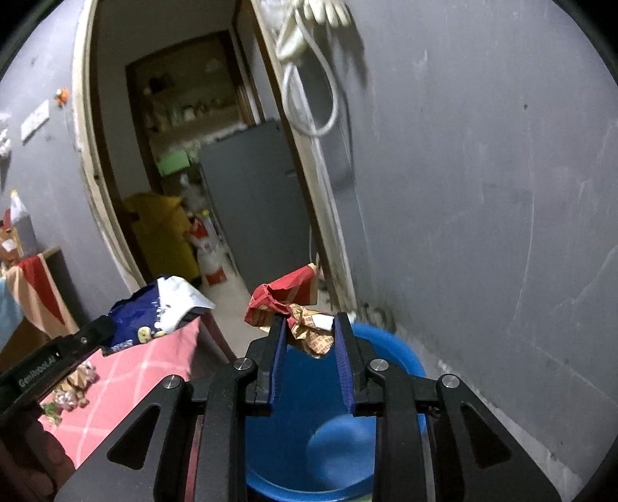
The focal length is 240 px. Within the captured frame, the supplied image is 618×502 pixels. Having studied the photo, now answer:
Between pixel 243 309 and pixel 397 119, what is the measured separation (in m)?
1.17

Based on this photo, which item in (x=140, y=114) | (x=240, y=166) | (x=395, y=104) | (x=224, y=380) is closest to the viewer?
(x=224, y=380)

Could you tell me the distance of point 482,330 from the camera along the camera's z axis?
0.44 metres

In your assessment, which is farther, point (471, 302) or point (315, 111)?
point (315, 111)

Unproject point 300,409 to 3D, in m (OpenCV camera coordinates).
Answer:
(-0.012, 0.291, 0.389)

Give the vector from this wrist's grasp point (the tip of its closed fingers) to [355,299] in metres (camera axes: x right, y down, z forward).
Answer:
(0.201, 0.137, 0.831)

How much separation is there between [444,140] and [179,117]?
1945mm

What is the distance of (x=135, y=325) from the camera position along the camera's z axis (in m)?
0.12

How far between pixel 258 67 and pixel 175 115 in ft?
2.64

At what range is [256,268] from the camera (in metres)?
1.15

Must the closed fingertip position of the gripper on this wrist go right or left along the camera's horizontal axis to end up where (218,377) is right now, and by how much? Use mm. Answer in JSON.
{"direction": "left", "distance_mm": 31}

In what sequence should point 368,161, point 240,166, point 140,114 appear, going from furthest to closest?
point 140,114 → point 240,166 → point 368,161

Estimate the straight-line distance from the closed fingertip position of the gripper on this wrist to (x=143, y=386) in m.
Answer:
0.23

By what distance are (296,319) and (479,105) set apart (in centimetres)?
44.6

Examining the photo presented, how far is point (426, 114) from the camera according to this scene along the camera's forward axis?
384 millimetres

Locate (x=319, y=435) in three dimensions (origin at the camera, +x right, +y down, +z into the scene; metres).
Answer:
(0.028, 0.383, 0.405)

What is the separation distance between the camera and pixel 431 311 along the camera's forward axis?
632 mm

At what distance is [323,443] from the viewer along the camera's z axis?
387 mm

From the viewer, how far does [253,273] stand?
1.16 meters

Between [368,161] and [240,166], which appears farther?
[240,166]

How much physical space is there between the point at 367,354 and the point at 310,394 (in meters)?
0.39

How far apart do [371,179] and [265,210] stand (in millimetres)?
567

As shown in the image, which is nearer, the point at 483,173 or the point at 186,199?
the point at 483,173

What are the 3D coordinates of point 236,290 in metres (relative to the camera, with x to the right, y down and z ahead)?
(-0.450, 0.210, 1.474)

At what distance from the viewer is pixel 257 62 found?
1.18 metres

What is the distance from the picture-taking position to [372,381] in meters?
0.07

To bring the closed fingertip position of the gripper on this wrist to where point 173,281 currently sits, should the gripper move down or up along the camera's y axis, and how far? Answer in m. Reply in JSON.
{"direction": "up", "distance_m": 0.022}
